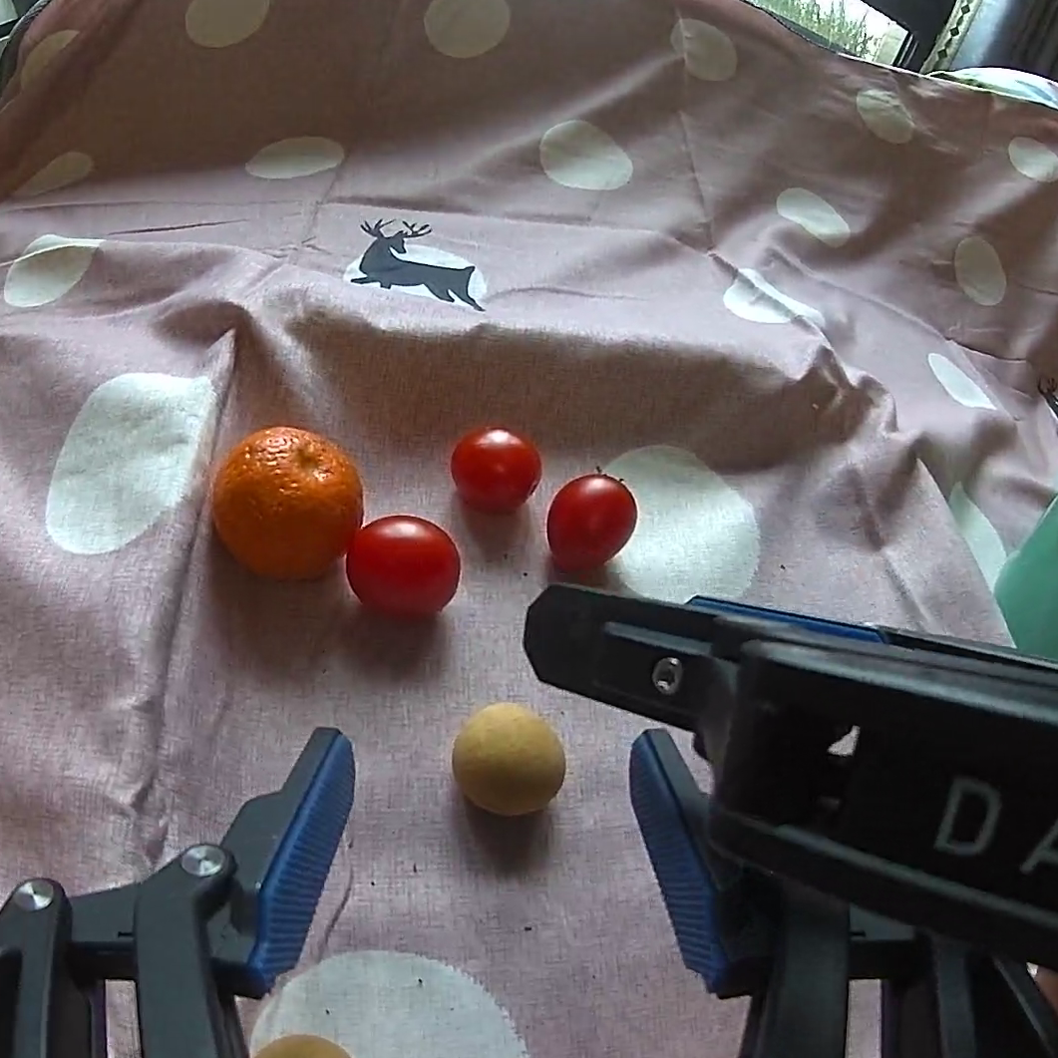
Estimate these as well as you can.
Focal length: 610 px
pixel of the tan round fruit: 508,760
